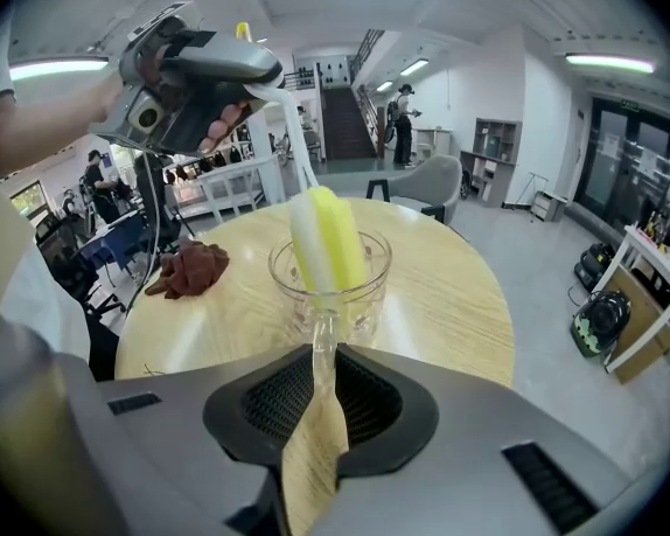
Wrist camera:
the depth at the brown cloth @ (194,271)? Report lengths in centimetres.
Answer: 21.8 cm from the camera.
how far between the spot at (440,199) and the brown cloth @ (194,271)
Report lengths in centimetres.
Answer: Straight line: 102.3 cm.
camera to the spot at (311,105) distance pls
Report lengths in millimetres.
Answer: About 3169 mm.
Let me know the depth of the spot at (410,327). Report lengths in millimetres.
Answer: Close to 168 mm.
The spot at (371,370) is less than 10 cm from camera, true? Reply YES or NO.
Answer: YES
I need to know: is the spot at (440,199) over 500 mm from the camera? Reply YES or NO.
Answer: YES
